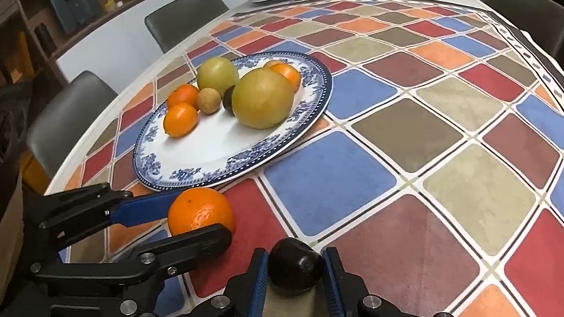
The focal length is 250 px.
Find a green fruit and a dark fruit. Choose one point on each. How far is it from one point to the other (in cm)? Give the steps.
Green fruit: at (263, 96), depth ≈ 17.3 cm
Dark fruit: at (294, 264), depth ≈ 11.1 cm
Offset across the image ≈ 10.4 cm
Depth offset = 17.3 - 11.1 = 6.2 cm
Distance = √(offset across the image² + depth offset²) = √(10.4² + 6.2²) = 12.1 cm
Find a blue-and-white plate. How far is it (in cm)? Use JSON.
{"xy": [222, 149], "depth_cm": 20.0}
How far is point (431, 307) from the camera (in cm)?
9.9
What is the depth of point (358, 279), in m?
0.092
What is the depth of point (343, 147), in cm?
17.5
